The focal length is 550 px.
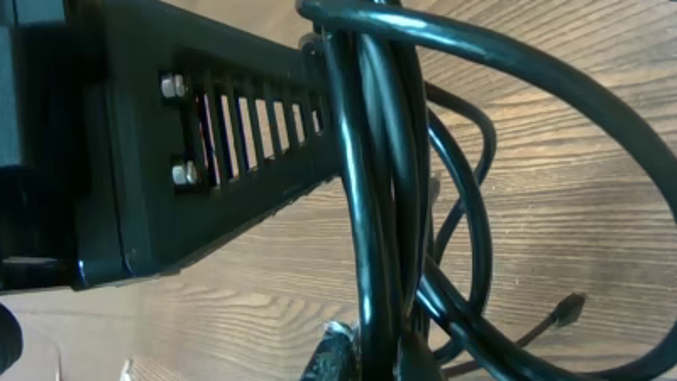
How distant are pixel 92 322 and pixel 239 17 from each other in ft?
1.846

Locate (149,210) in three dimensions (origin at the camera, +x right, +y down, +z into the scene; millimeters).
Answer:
(-40, 4, 123)

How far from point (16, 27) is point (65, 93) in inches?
0.70

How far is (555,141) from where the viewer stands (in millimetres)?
354

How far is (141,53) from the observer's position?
0.129 meters

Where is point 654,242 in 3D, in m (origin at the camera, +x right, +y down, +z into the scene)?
(0.176, 0.029, 0.291)

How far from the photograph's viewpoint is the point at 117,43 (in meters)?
0.127

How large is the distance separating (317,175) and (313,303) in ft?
1.416

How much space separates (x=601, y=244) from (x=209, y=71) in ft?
0.876

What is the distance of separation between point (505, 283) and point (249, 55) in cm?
28.5

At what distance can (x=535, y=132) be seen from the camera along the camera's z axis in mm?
369

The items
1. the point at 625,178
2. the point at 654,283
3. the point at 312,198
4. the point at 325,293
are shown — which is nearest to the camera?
the point at 654,283

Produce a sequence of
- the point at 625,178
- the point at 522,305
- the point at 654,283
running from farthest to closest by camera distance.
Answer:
1. the point at 522,305
2. the point at 625,178
3. the point at 654,283

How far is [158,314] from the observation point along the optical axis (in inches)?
36.32

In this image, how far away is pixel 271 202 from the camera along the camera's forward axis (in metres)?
0.137

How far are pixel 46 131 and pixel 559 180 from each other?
311 mm

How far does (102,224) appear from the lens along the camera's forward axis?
0.403ft

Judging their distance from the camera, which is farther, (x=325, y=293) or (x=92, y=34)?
(x=325, y=293)

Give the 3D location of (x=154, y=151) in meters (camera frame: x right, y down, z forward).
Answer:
(-0.040, -0.009, 0.126)

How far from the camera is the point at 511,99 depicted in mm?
391

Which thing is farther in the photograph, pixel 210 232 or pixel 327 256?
pixel 327 256

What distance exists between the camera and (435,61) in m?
0.469

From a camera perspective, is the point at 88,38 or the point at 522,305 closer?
the point at 88,38
